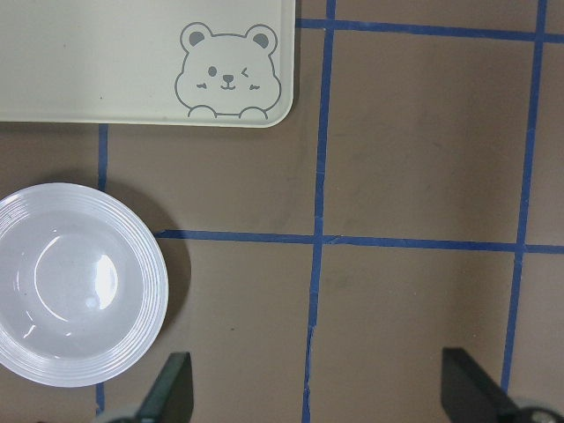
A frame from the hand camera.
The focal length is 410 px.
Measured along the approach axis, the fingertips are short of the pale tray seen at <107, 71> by 30.5 cm.
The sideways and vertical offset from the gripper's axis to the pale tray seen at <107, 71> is 20.5 cm left and 17.7 cm up.
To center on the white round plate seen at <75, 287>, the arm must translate left.
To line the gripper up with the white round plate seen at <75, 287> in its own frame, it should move 25.0 cm left and 6.2 cm down.
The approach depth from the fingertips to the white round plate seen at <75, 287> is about 29.9 cm.
